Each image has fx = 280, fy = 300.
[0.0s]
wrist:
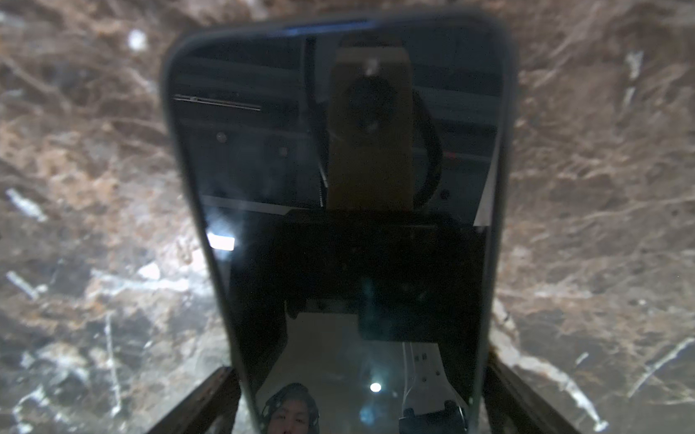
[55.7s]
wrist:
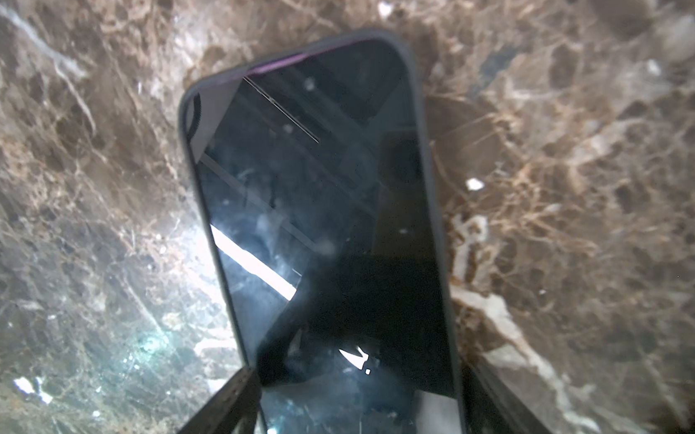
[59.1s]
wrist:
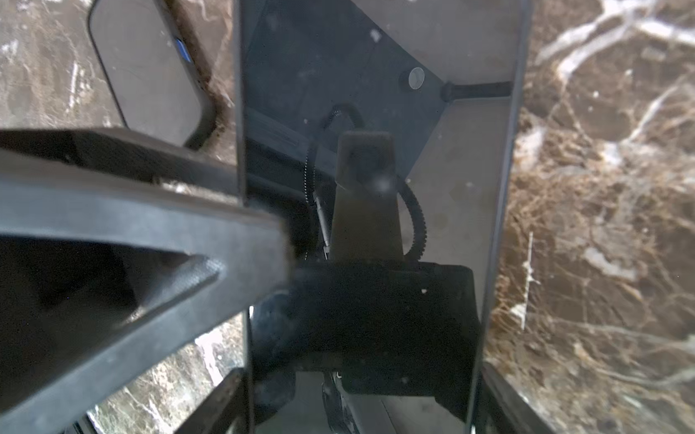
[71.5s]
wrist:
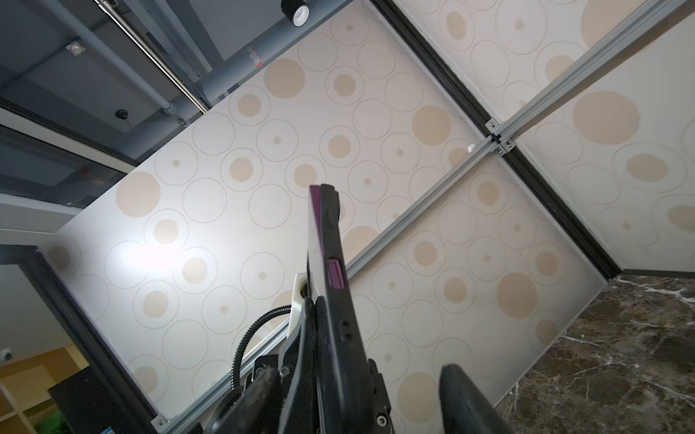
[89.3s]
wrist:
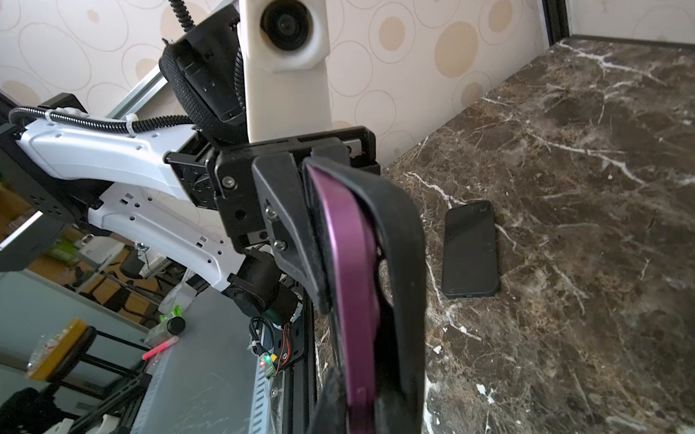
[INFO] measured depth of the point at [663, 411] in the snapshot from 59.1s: 0.084 meters.
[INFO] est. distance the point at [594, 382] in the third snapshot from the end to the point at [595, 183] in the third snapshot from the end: 0.065 meters.
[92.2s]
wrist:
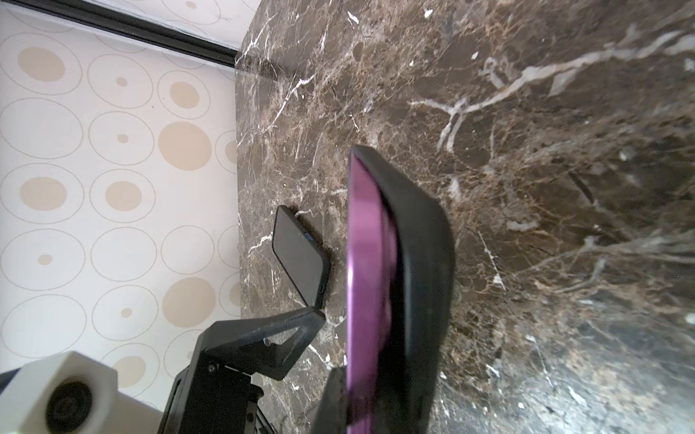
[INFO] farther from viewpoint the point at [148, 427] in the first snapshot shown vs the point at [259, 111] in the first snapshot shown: The point at [148, 427] in the first snapshot shown.
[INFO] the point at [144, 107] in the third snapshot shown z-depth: 0.205 meters.
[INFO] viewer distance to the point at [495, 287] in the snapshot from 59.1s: 0.107 meters.
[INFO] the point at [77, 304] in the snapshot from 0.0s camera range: 0.094 meters.
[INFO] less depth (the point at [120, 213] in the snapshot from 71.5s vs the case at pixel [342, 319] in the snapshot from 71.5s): The case at pixel [342, 319] in the snapshot from 71.5s.
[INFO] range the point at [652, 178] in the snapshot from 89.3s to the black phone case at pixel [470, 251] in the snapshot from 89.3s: 0.219 meters.
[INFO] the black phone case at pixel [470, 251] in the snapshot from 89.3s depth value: 0.388 meters.
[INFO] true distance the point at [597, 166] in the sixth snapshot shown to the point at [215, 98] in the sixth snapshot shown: 0.776 meters.
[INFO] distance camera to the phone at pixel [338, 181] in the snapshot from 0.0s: 0.074 meters.
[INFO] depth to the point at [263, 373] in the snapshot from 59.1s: 0.087 meters.
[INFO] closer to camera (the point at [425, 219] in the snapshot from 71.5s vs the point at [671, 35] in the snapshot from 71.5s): The point at [671, 35] in the snapshot from 71.5s.
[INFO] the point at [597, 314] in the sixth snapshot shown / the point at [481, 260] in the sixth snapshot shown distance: 0.058 meters.
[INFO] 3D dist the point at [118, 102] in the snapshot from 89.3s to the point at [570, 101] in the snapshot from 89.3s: 0.867 meters.
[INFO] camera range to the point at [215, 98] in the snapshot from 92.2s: 0.712 meters.
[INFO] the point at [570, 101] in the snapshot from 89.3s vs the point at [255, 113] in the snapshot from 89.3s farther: The point at [570, 101] in the snapshot from 89.3s.
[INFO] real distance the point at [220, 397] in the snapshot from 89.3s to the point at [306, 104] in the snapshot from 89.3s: 0.557 meters.
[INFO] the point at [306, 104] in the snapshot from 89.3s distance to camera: 0.159 meters.
